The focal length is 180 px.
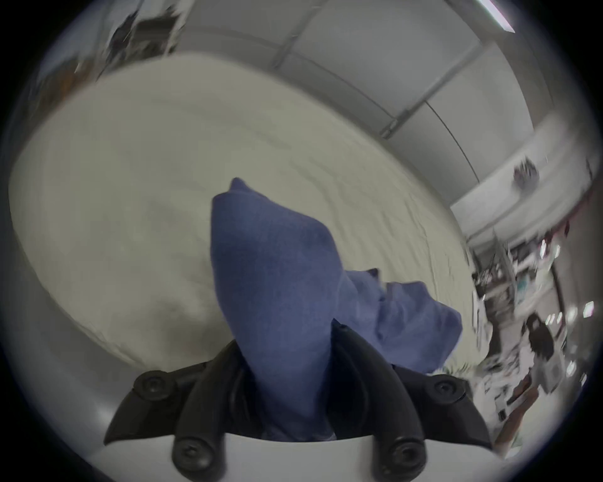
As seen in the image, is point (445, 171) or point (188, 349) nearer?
point (188, 349)

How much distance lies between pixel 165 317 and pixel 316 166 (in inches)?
13.08

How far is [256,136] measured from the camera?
0.939 ft

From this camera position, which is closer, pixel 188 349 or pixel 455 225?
pixel 188 349

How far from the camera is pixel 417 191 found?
0.60m

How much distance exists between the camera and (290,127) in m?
0.36

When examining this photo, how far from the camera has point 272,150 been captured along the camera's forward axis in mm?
286

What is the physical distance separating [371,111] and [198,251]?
4.919ft

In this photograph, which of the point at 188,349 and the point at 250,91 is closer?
the point at 188,349

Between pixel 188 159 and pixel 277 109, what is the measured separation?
30.2cm

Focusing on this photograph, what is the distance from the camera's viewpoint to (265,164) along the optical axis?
0.26 metres

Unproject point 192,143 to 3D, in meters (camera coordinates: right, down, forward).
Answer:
(-0.168, -0.151, 0.214)

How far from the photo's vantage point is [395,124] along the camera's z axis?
1.10 meters

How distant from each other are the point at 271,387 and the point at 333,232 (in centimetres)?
22.6

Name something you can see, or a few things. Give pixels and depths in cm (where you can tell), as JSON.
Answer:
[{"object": "cover", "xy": [147, 196], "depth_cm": 15.4}, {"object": "shirt", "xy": [276, 276]}]

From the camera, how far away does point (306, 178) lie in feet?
0.96

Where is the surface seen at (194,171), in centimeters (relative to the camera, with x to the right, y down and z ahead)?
(-14.2, -9.4, 19.9)

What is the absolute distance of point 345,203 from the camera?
0.31 metres
